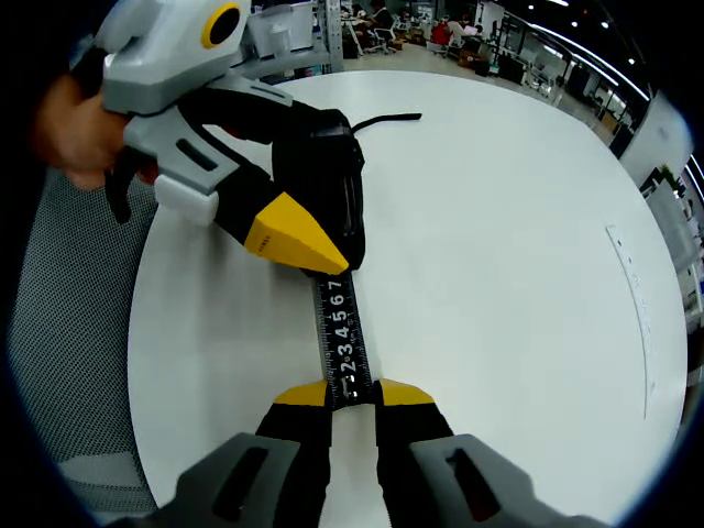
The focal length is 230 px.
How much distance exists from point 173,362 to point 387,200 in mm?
215

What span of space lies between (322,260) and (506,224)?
164 mm

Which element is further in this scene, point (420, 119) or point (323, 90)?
point (323, 90)

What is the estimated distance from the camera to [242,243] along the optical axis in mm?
98

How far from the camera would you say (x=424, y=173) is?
0.638 ft

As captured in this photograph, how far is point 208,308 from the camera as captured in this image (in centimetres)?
14.5

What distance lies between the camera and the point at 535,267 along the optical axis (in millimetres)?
151

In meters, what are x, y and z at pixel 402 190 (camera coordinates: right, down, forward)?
(0.039, -0.069, 0.185)

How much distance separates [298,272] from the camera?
15.5 cm

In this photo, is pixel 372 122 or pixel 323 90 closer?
pixel 372 122

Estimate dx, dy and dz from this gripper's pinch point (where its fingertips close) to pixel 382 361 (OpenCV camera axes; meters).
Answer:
(0.012, -0.009, 0.004)

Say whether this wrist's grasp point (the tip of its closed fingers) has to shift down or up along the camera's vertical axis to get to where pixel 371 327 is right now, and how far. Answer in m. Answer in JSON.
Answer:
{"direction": "up", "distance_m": 0.028}

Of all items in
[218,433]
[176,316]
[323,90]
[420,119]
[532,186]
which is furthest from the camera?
[323,90]

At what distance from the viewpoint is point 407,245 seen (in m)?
0.162

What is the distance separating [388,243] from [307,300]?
6.9 cm

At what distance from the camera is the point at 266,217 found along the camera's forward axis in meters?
0.087

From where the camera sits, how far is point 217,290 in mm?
151

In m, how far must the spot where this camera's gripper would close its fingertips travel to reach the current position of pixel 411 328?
0.042

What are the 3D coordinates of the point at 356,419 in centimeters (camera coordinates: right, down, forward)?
(0.1, 8.5, 11.5)

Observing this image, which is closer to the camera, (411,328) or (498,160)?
(411,328)

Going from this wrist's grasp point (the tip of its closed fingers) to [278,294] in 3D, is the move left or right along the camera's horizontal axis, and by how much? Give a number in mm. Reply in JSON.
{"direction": "left", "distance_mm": 55}

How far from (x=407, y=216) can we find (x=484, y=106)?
328 millimetres

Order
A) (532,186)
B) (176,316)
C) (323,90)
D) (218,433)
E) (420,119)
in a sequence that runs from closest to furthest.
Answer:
1. (218,433)
2. (176,316)
3. (532,186)
4. (420,119)
5. (323,90)

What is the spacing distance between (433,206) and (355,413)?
16.1cm

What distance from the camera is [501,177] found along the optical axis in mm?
195

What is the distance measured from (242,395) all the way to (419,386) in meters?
0.110

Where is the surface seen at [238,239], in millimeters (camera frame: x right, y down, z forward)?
(-54, -15, 97)
